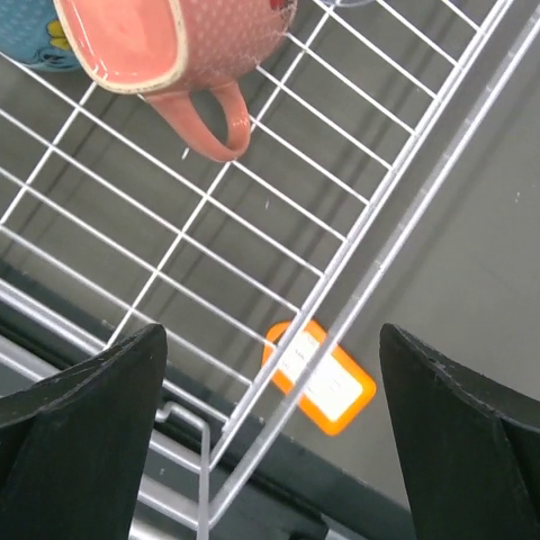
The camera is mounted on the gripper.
is the blue mug at [21, 28] left of your jaws?
[A] Yes [B] No
Answer: [A]
Compared with the salmon-pink mug at [156, 50], which side is the blue mug at [21, 28] on in the image, left or right?
[A] left [B] right
Answer: [A]
